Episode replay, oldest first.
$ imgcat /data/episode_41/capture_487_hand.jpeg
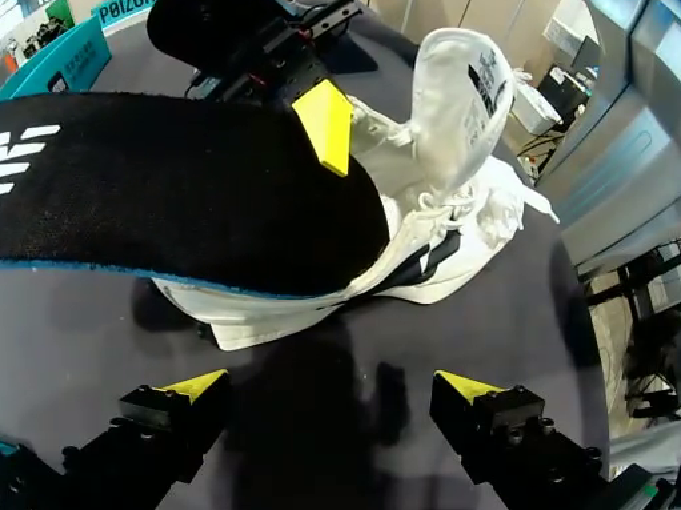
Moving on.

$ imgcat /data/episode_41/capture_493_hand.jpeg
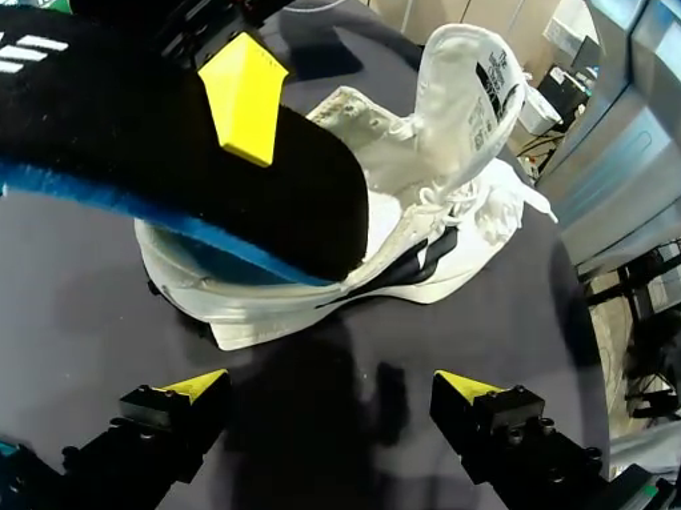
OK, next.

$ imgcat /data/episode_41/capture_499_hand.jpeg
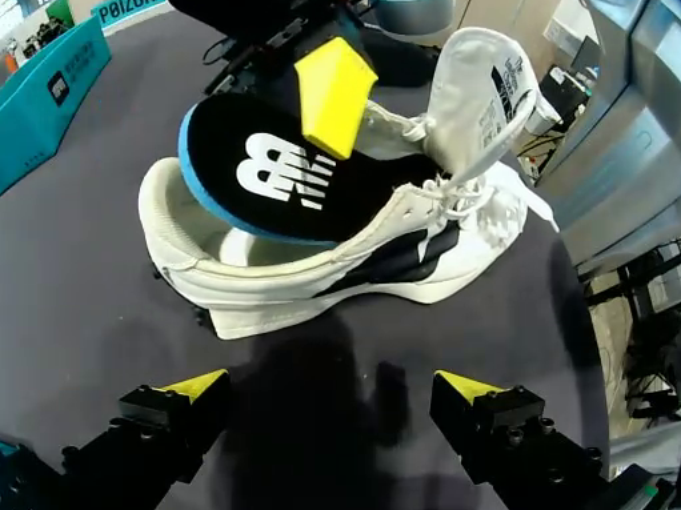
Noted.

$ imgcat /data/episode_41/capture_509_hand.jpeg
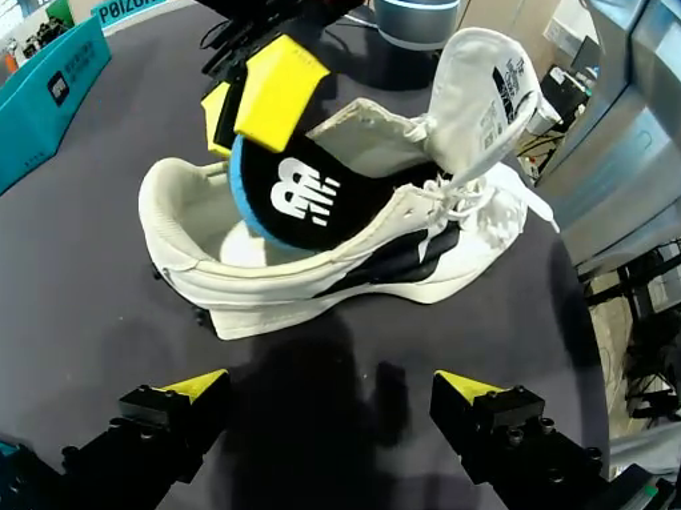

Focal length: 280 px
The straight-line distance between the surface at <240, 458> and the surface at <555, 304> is 31.6cm.
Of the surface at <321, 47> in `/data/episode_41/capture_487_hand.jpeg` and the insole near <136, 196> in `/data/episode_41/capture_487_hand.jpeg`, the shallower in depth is the insole near <136, 196> in `/data/episode_41/capture_487_hand.jpeg`.
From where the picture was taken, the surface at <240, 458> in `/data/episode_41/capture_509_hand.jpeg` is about 14.8cm away.
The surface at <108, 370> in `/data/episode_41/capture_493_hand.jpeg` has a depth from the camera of 15.5cm.
